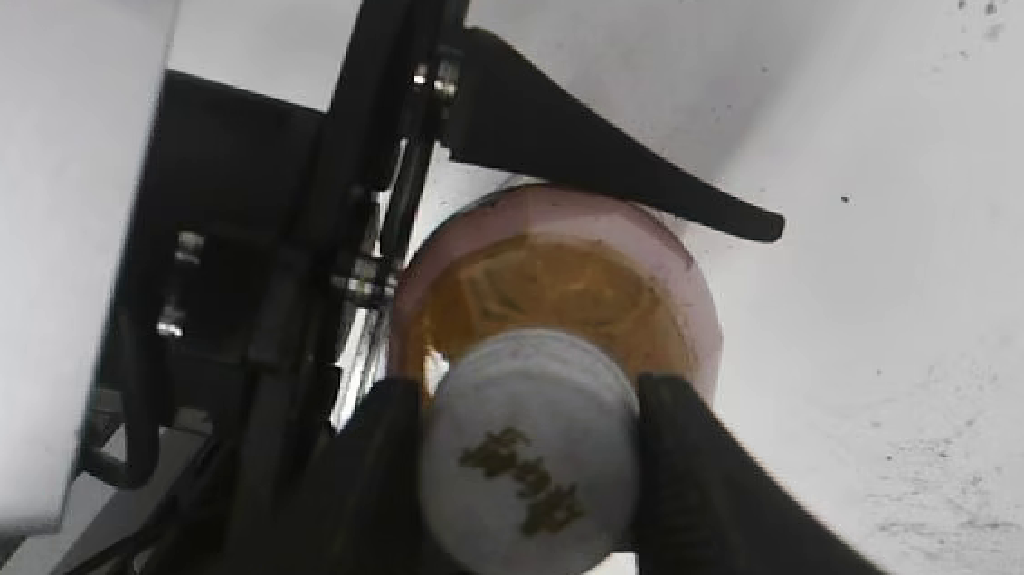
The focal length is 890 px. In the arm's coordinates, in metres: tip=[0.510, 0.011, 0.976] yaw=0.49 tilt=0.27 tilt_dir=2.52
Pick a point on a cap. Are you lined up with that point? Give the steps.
Cap: at (523, 454)
Where the gripper would land: (533, 445)
Gap right in the picture ≈ 0.000 m
Gap up in the picture ≈ 0.002 m
Picture right, in the arm's axes = (cos(yaw), sin(yaw)) = (cos(0.49), sin(0.49)) = (0.882, 0.471)
Picture up, in the arm's axes = (-sin(yaw), cos(yaw)) = (-0.471, 0.882)
Move = gap right × picture right + gap up × picture up = 0.000 × (0.882, 0.471) + 0.002 × (-0.471, 0.882) = (-0.001, 0.002) m
Goal = tip + move = (0.510, 0.011) + (-0.001, 0.002) = (0.509, 0.013) m
Distance to move = √((-0.001)² + 0.002²) = 0.002 m
Lined up (within 0.02 m)? 0.002 < 0.02, so yes
